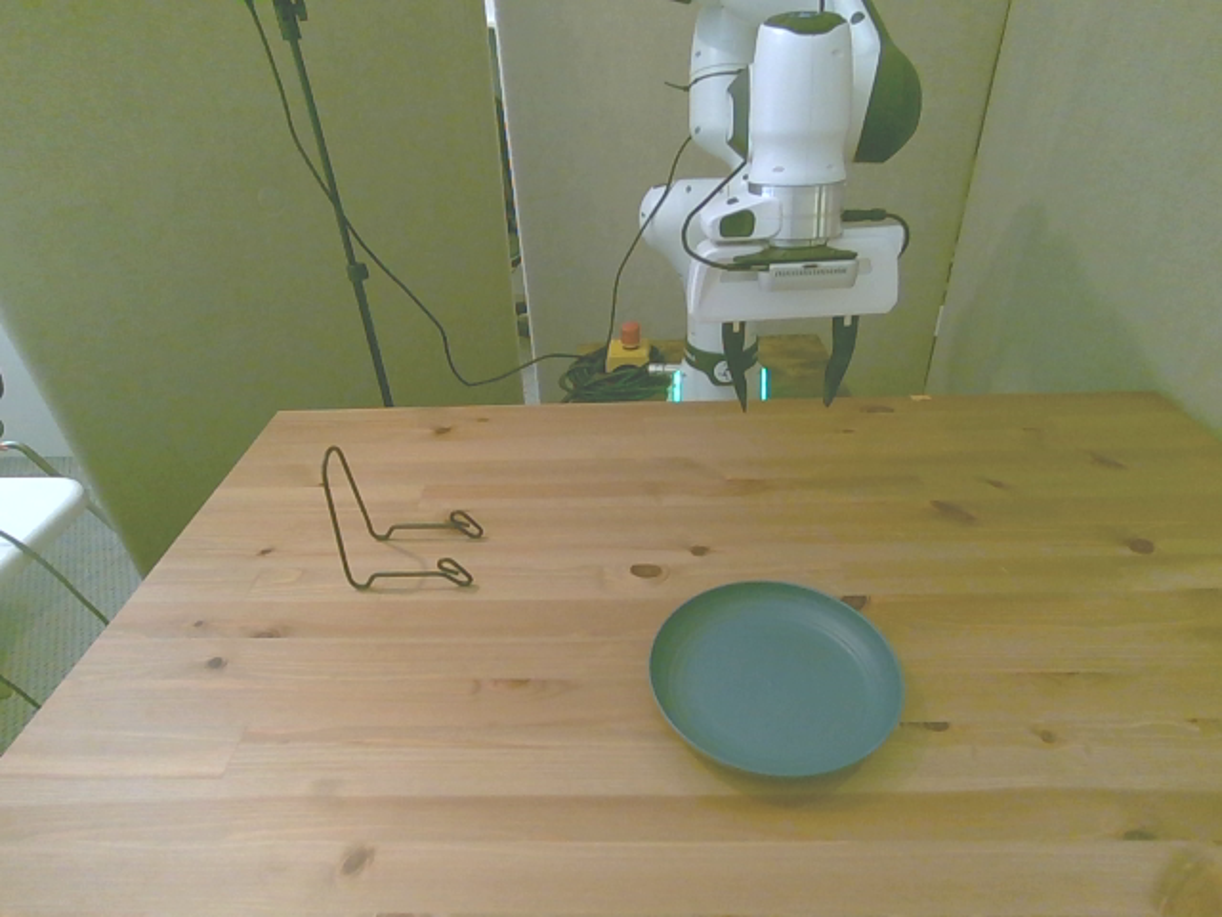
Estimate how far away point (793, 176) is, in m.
0.632
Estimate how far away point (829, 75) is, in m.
0.597
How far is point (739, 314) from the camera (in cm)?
70.9
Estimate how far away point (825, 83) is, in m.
0.598
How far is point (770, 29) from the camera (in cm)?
60.3
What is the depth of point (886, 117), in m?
0.681
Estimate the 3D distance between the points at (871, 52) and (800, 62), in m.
0.150
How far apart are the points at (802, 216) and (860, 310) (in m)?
0.117
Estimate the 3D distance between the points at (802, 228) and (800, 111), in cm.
9.3
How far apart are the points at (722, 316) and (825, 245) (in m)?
0.111
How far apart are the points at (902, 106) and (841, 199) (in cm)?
11.6
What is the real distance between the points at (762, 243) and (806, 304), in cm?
7.9
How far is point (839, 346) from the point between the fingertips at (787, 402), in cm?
7.7
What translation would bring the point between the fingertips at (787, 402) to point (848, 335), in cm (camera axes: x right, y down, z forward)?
4.9, -6.2, -4.5
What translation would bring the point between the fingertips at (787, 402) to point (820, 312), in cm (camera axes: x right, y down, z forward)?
1.6, -8.0, -6.2
